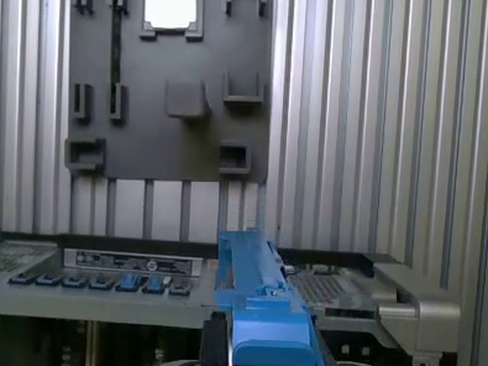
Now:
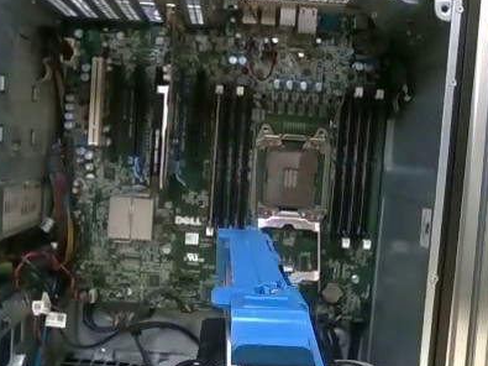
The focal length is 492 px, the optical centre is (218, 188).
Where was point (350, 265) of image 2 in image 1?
out of view
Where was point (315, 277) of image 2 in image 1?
out of view
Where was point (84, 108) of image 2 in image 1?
[77, 356]
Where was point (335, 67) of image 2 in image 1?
hidden
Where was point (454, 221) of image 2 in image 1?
out of view
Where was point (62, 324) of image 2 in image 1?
out of view
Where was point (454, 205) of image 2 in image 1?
out of view
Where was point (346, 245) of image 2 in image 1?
out of view
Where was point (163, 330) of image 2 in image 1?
out of view
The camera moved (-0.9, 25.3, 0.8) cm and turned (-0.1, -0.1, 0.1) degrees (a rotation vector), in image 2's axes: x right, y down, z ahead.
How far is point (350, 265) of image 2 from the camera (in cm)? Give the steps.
Same point in image 1: out of view, so can't triangulate
Estimated depth ≈ 50.9 cm
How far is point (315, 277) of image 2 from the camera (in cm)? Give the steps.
Same point in image 1: out of view, so can't triangulate
Estimated depth ≈ 48.7 cm
